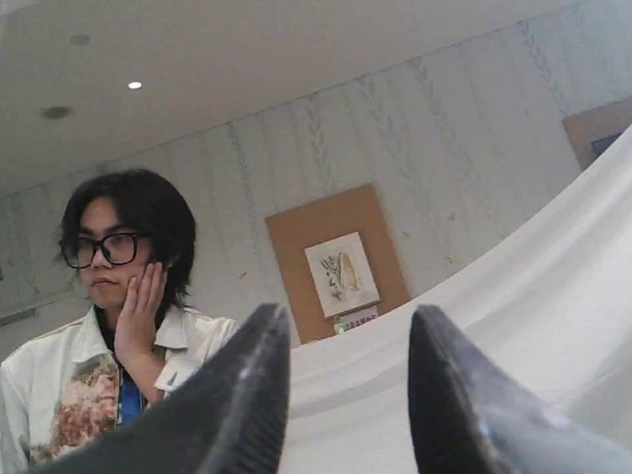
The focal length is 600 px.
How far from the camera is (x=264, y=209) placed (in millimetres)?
5205

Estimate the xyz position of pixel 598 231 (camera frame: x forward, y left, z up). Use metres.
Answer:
(1.451, -0.689, 0.013)

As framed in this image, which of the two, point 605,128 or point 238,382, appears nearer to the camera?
point 238,382

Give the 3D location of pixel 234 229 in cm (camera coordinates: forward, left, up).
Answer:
(524.0, 70.3, 6.7)

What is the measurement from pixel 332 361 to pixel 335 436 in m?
0.190

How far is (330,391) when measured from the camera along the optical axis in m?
1.502

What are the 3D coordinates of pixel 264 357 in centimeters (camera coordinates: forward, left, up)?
(9.5, 0.8, -1.8)

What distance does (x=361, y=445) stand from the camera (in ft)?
4.991

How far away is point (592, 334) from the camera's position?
4.711 ft

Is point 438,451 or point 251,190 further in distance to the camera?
point 251,190

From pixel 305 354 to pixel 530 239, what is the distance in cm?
62.1

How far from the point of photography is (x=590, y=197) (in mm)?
1460

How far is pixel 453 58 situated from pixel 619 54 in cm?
126.7

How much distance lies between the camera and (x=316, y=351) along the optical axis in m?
1.520

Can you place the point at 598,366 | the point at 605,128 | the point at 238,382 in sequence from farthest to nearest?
the point at 605,128, the point at 598,366, the point at 238,382

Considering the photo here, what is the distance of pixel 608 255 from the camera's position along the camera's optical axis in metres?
1.462

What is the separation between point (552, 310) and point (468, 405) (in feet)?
4.959

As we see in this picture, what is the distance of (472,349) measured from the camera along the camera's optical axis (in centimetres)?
9.5

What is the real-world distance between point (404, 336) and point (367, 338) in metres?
0.093

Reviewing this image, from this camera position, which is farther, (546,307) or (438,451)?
(546,307)

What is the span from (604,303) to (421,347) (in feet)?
4.936

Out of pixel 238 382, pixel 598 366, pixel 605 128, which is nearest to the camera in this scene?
pixel 238 382

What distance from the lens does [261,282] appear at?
5.142m
